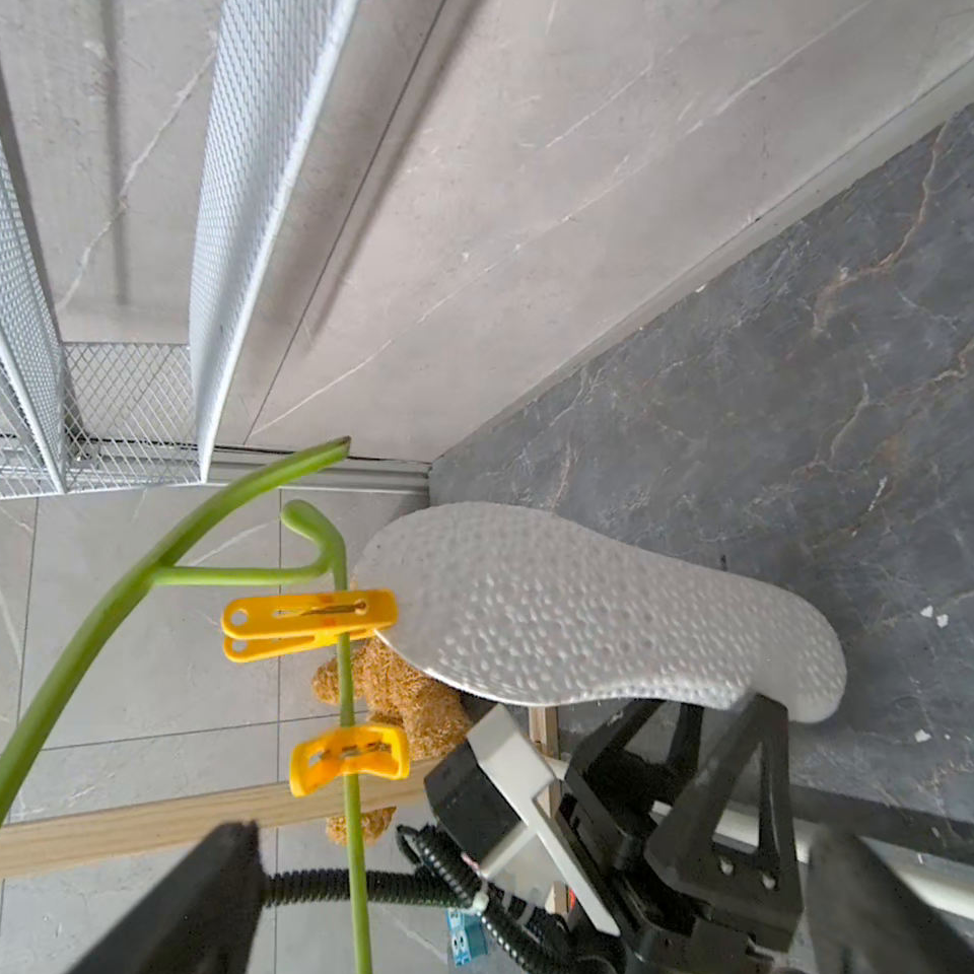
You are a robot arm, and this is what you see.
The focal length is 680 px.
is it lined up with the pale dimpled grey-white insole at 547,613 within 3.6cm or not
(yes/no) No.
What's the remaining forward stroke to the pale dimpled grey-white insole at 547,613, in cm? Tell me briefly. Around 12.2cm forward.
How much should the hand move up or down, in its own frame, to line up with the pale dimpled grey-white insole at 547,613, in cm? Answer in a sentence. Move 5.5cm down.
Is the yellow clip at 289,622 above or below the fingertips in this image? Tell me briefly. In the image, the yellow clip at 289,622 is above the fingertips.
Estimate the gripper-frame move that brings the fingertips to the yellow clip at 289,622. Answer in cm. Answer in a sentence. Go 6.6cm left, 2.4cm down and 7.8cm forward.
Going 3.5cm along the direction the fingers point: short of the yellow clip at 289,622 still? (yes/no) Yes.
